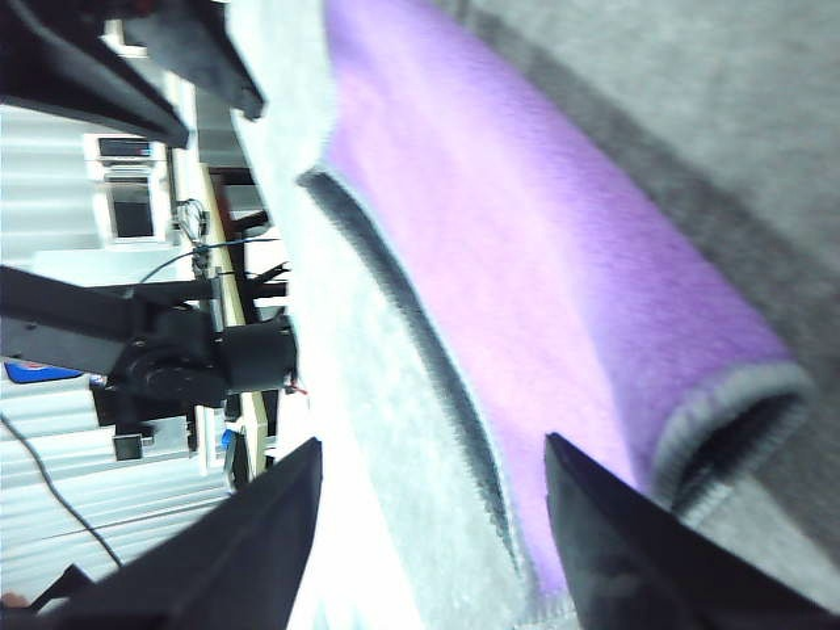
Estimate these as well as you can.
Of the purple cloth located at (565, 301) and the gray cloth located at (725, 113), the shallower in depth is the gray cloth.
